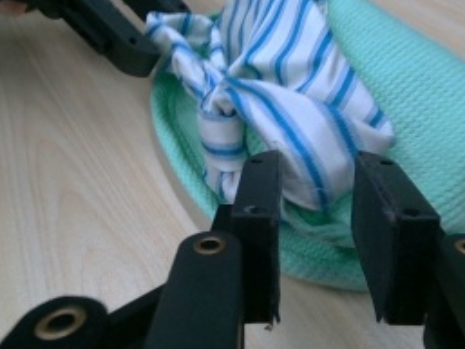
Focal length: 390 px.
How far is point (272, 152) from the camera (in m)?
0.101
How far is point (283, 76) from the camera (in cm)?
14.1
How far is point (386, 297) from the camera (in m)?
0.076
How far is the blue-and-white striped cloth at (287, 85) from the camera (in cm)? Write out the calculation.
Actual span ≈ 5.6 cm
Endpoints: (199, 128), (344, 58)
Span in pixels = √((344 - 199)² + (128 - 58)²) = 161 px
Distance from the camera = focal length × actual span / span in pixels = 390 × 5.6 / 161 = 13.6 cm
